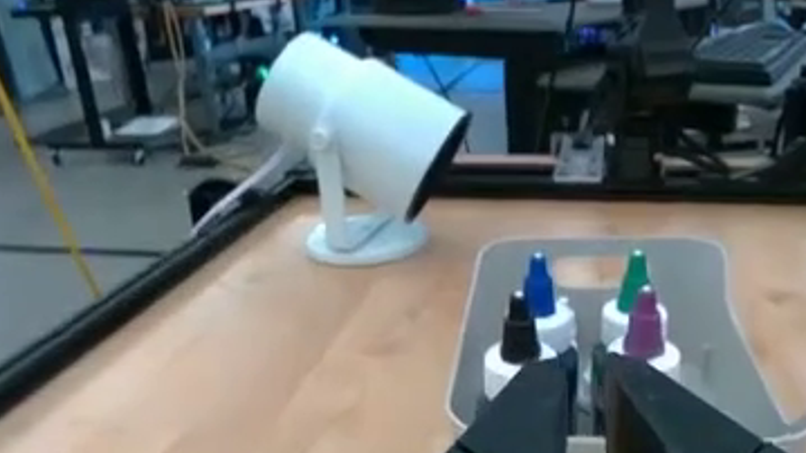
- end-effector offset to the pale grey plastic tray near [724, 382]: 10.9 centimetres to the right, 15.4 centimetres down, 25.9 centimetres forward
